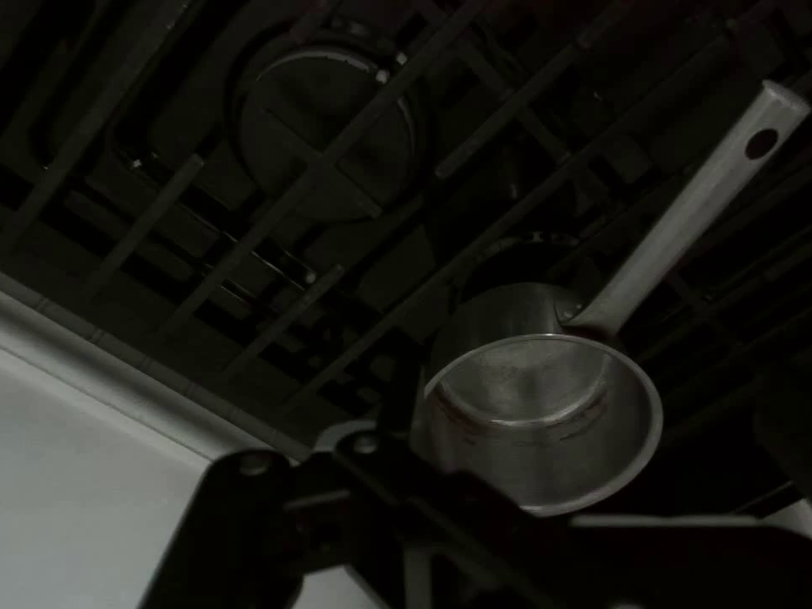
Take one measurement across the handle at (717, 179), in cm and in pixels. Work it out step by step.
Real span ≈ 14.7 cm
Opposite edges: (596, 329), (790, 91)
Span in the image = √((790 - 596)² + (329 - 91)²) = 307 px
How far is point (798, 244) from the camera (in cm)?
40.3
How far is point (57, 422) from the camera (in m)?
0.467
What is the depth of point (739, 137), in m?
0.248
